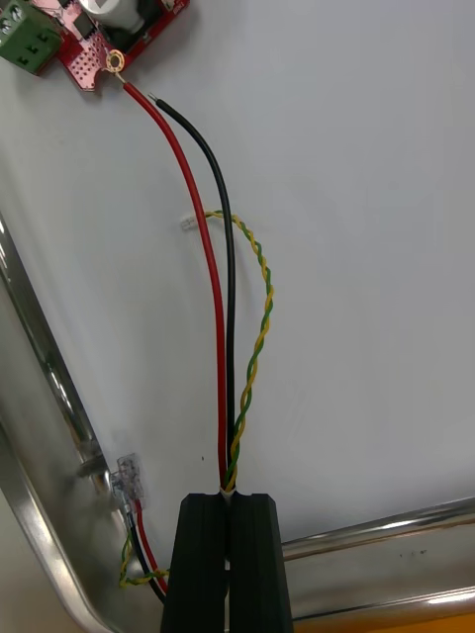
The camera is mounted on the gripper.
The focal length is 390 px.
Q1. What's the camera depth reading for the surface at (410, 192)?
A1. About 0.133 m.

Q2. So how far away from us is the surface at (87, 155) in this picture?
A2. About 0.135 m.

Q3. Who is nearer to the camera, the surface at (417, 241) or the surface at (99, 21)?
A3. The surface at (99, 21).

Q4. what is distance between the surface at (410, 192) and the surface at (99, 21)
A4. About 0.108 m.

